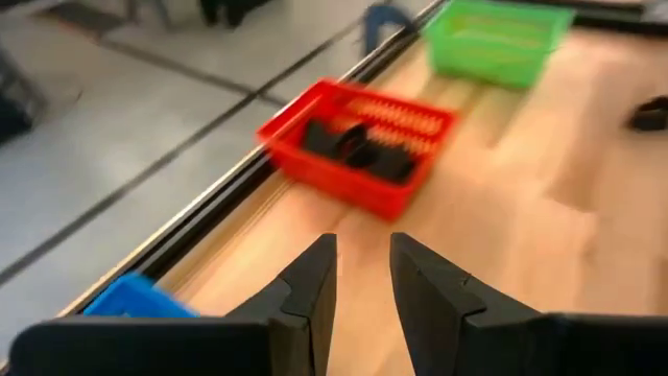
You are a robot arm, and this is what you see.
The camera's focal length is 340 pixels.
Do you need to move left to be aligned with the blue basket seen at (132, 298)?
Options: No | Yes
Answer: Yes
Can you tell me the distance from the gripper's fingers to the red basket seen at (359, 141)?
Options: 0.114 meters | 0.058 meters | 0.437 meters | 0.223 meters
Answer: 0.223 meters
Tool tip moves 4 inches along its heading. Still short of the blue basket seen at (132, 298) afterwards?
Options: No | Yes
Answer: No
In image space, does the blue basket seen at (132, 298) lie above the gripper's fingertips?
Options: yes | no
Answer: no
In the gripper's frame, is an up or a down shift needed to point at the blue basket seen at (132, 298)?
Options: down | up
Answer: down
